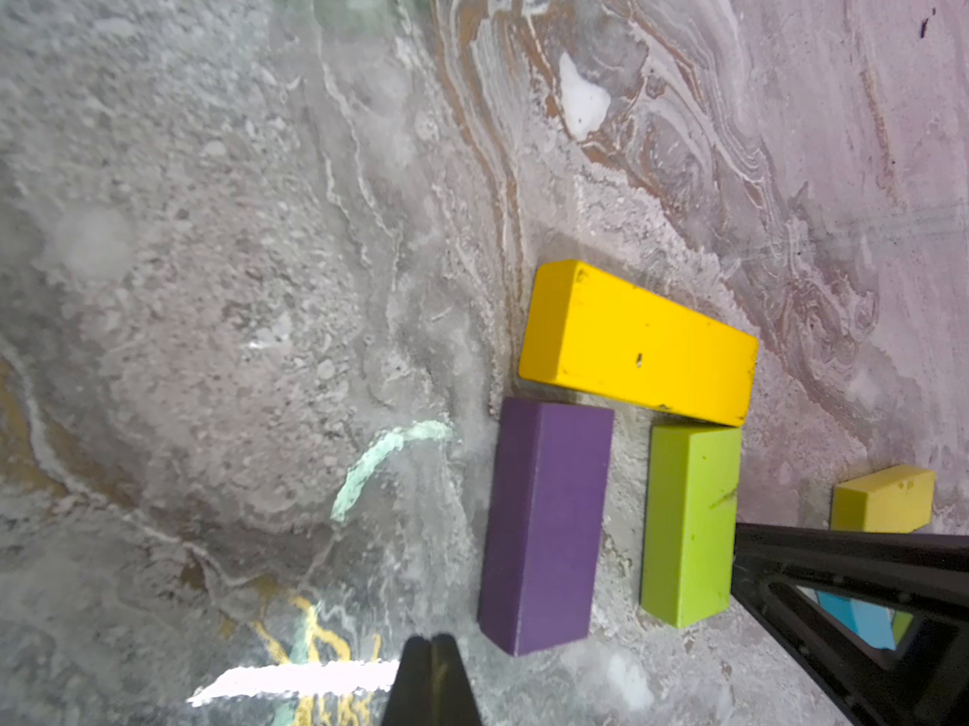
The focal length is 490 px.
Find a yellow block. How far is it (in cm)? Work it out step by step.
Pixel: (612, 342)
Edges: (628, 401), (653, 293)
Span in pixels = √((653 - 628)² + (401 - 293)²) = 111 px
Actual span ≈ 2.9 cm
Distance = focal length · actual span / span in pixels = 490 · 2.9 / 111 = 12.8 cm
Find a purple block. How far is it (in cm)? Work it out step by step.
Pixel: (554, 438)
Edges: (530, 652), (558, 403)
Span in pixels = √((558 - 530)² + (652 - 403)²) = 251 px
Actual span ≈ 6.0 cm
Distance = focal length · actual span / span in pixels = 490 · 6.0 / 251 = 11.7 cm
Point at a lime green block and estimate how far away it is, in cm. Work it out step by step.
Pixel: (694, 453)
Edges: (683, 627), (697, 426)
Span in pixels = √((697 - 683)² + (627 - 426)²) = 201 px
Actual span ≈ 6.1 cm
Distance = focal length · actual span / span in pixels = 490 · 6.1 / 201 = 14.9 cm
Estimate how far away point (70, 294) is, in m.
0.084
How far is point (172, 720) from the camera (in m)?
0.097
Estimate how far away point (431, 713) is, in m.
0.073
